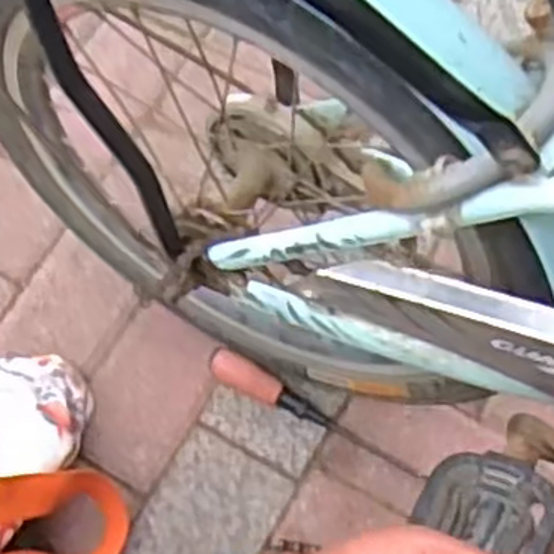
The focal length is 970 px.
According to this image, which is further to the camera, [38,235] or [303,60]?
[38,235]

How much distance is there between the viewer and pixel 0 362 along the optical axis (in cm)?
78.0

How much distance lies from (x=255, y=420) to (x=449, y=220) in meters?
0.400

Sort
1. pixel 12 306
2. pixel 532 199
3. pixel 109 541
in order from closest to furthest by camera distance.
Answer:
pixel 532 199
pixel 109 541
pixel 12 306

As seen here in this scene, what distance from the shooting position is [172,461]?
0.797m

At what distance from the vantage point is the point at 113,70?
1.984 feet

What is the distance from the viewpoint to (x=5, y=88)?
649mm

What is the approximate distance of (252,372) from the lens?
799 millimetres

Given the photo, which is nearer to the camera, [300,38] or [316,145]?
[300,38]

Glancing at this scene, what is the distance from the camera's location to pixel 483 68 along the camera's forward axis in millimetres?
428

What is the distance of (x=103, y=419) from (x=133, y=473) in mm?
53

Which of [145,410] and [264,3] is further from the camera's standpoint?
[145,410]

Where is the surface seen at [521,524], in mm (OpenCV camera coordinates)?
(122, 123, 484)

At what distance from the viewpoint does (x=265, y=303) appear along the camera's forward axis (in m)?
0.586

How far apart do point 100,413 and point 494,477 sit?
0.409 metres

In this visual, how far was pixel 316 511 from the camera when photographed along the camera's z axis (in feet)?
2.555

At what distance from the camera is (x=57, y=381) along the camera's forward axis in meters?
0.776

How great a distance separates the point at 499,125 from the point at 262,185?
26.4cm

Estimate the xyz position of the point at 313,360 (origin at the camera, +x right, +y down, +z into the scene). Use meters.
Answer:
(0.029, 0.065, 0.757)

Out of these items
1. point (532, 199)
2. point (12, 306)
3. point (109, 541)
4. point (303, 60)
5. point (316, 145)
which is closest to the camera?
point (532, 199)

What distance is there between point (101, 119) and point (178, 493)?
1.272 feet

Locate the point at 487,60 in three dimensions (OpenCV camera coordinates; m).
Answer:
(0.093, -0.096, 0.430)

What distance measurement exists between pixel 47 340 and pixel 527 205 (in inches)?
20.45
